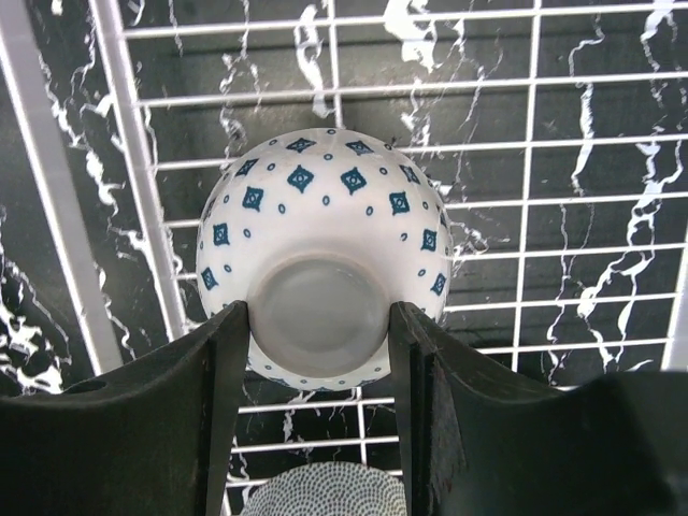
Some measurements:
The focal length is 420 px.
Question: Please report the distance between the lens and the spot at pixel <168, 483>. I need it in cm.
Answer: 7.5cm

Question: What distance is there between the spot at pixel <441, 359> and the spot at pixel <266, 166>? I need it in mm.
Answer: 99mm

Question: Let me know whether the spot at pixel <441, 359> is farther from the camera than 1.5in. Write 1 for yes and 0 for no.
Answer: 1

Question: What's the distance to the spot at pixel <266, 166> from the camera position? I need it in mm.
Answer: 155mm

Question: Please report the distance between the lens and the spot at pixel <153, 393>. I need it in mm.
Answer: 69mm

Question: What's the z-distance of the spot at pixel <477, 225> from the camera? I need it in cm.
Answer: 24.4cm

